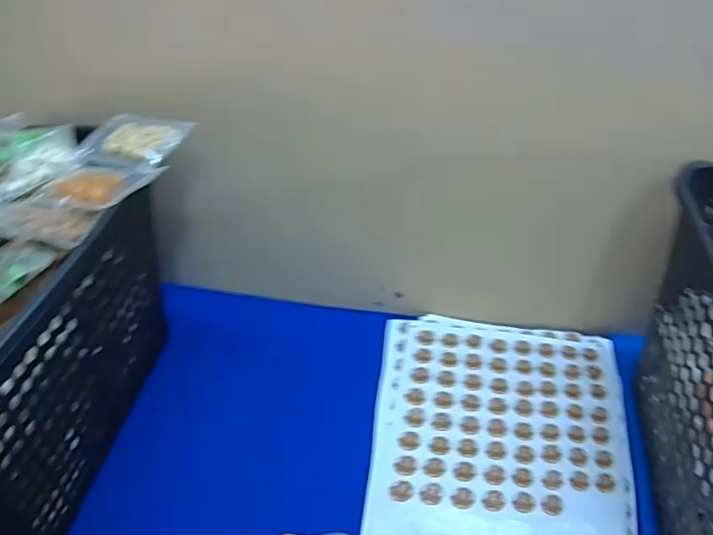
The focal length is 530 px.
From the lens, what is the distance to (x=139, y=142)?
0.603m

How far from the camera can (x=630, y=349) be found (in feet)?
2.514

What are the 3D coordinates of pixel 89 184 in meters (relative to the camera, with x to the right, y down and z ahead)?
(-0.304, -0.093, 0.535)

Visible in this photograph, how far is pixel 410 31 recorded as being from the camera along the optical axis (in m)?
0.666

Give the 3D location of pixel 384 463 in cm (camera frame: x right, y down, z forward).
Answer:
(3.4, 25.3, 64.3)

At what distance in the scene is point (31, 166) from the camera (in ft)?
1.860

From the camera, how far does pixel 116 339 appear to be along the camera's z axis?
604 millimetres

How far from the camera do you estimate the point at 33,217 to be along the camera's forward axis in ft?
1.607

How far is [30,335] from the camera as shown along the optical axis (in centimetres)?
41.9

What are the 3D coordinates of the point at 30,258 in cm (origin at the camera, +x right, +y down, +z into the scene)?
(-33.9, -0.9, 46.7)

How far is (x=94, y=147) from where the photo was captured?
0.621 meters

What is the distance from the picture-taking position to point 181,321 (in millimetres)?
829
